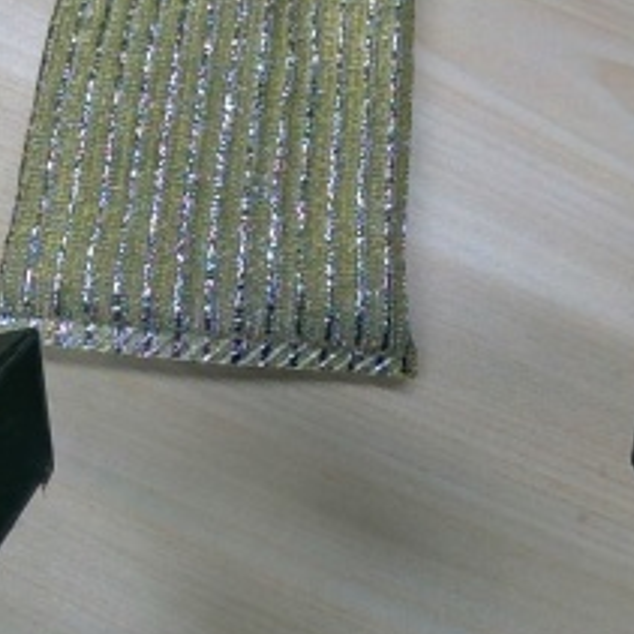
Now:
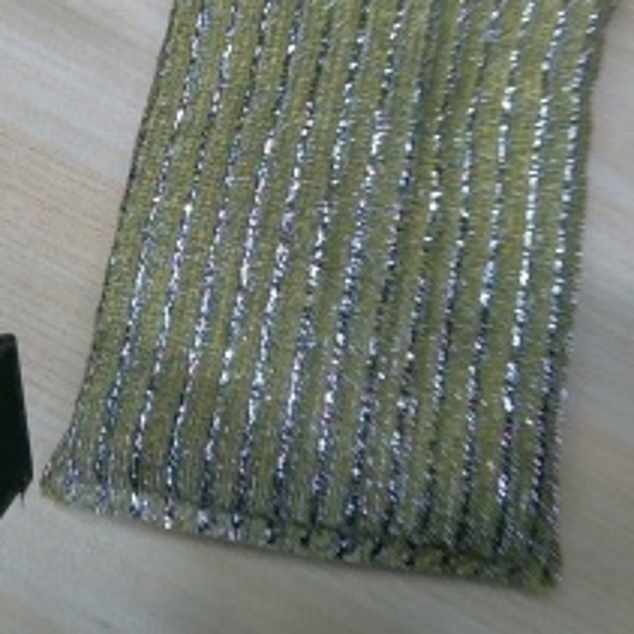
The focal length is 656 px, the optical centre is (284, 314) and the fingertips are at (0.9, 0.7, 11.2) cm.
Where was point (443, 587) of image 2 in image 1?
[320, 389]
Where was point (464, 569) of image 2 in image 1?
[338, 365]
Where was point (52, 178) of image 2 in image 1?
out of view
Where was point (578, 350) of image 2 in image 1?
[415, 195]
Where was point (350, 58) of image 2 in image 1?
out of view
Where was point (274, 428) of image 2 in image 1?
[169, 248]
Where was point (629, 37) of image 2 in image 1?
out of view
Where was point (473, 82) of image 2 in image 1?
out of view
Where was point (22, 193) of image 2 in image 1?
out of view
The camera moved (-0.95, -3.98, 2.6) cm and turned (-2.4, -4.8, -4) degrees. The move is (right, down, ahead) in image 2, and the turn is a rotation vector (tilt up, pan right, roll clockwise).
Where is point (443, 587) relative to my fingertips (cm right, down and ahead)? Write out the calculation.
In image 1: (320, 389)
Lens distortion: small
Without the rotation = (320, 389) rotated by (2.4, 4.8, 4) degrees = (371, 366)
Shift in y = 366 - 587 = -221 px
Pixels from centre = 366 - 314 = 52 px
Depth = (focal length * move down - pixels from centre * move ahead) / shift = (656 * (-3.98) - 52 * 2.6) / (-221) = (-2610.88 - 135.2) / (-221) = -2746.08 / (-221) = 12.4 cm
Right of the camera = (x - centre x) * depth / focal length = (443 - 284) * 12.4 / 656 = 3.0 cm
Down from the camera = (y - centre y) * depth / focal length = (587 - 314) * 12.4 / 656 = 5.2 cm
Offset = (right, down, depth) - fingertips = (3.0, 5.2, 12.4) - (0.9, 0.7, 11.2) = (2.1, 4.5, 1.2) cm
Would closing now pinch that exact spot? no
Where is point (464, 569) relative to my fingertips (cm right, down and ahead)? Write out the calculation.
In image 1: (338, 365)
Lens distortion: small
Without the rotation = (338, 365) rotated by (2.4, 4.8, 4) degrees = (391, 343)
Shift in y = 343 - 569 = -226 px
Pixels from centre = 343 - 314 = 29 px
Depth = (focal length * move down - pixels from centre * move ahead) / shift = (656 * (-3.98) - 29 * 2.6) / (-226) = (-2610.88 - 75.4) / (-226) = -2686.28 / (-226) = 11.9 cm
Right of the camera = (x - centre x) * depth / focal length = (464 - 284) * 11.9 / 656 = 3.3 cm
Down from the camera = (y - centre y) * depth / focal length = (569 - 314) * 11.9 / 656 = 4.6 cm
Offset = (right, down, depth) - fingertips = (3.3, 4.6, 11.9) - (0.9, 0.7, 11.2) = (2.4, 3.9, 0.7) cm
Would closing now pinch that exact spot? no
